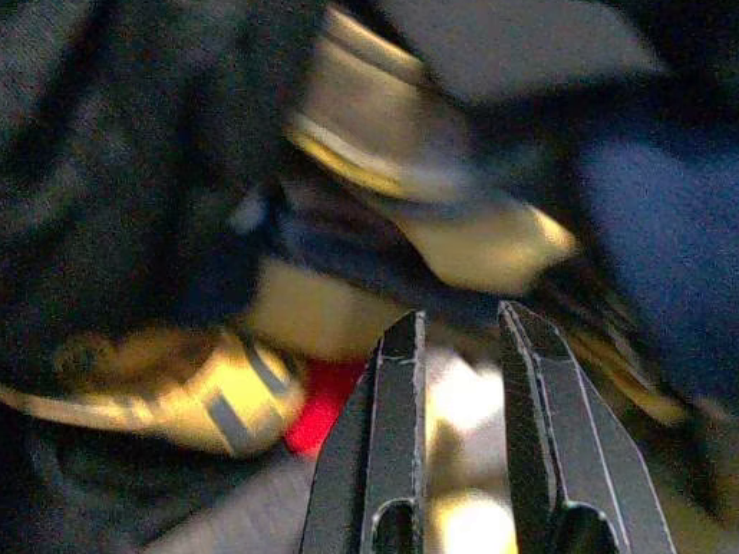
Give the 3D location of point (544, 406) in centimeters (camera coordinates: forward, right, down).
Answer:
(7.9, 2.4, 1.7)

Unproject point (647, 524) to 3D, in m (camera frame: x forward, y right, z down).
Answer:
(0.065, 0.031, 0.028)

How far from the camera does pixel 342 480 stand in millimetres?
72

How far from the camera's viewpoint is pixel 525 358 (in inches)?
3.42

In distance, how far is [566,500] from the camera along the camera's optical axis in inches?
2.65

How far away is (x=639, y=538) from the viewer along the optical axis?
0.208 feet

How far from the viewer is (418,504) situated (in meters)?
0.070

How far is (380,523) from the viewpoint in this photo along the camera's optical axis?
69 millimetres

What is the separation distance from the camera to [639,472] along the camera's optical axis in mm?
71

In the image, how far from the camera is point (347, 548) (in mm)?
66

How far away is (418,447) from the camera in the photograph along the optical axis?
2.98 inches
